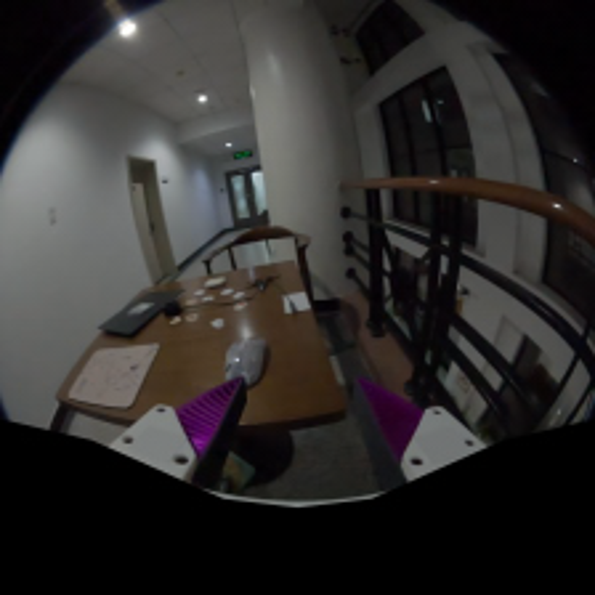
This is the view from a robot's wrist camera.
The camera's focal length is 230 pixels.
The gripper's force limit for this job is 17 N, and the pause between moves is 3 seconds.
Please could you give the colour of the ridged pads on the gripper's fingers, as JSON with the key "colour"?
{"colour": "purple"}
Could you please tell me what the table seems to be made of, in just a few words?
Brown wood
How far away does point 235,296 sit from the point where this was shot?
0.689 meters.
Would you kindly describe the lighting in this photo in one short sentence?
The scene is rather dim, with a few small ceiling lights shining in the corridor.
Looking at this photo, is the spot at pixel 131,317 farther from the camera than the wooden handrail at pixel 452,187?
Yes.
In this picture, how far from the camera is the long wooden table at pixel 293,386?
0.344 meters.
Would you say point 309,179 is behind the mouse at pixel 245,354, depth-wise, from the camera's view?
Yes.
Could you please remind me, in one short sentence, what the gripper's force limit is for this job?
The gripper's force limit for this job is 17 N.
